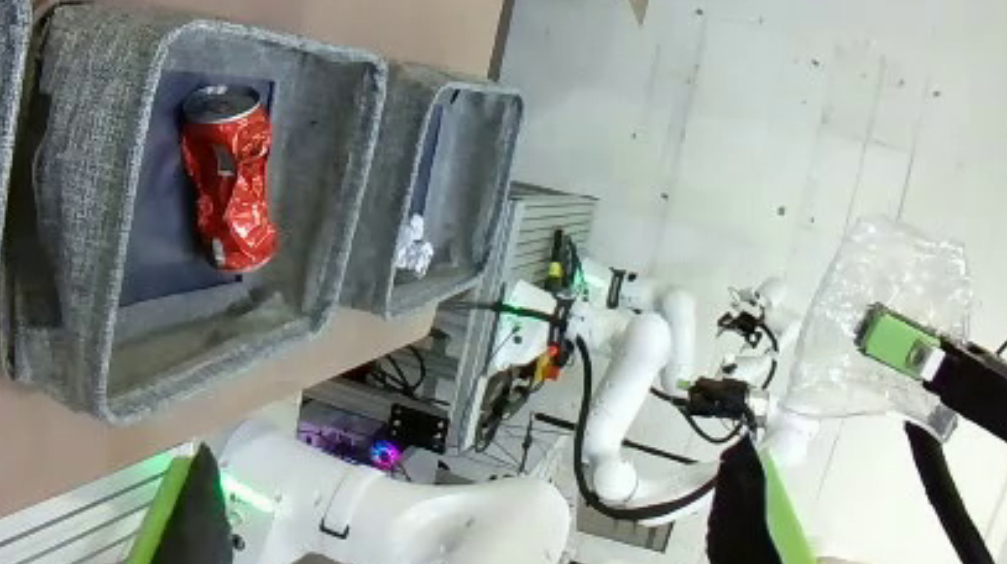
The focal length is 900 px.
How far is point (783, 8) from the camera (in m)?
3.368
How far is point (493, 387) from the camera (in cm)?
218.9
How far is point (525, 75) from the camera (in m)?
3.745
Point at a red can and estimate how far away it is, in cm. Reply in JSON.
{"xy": [226, 134], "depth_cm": 55.4}
